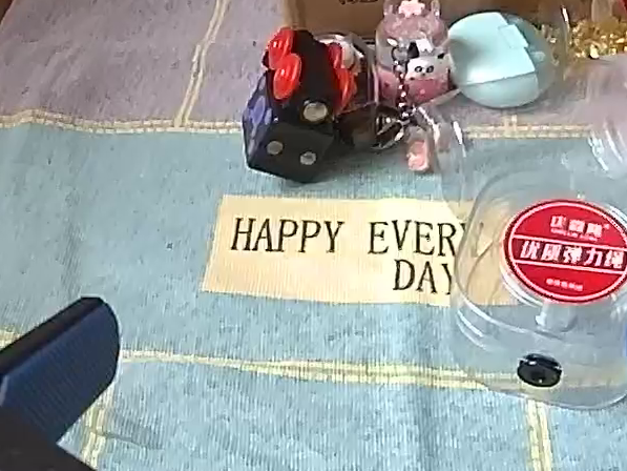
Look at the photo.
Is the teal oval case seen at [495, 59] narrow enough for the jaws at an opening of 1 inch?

no

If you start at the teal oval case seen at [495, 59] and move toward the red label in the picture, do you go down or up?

down

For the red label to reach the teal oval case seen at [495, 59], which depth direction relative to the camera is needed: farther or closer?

farther

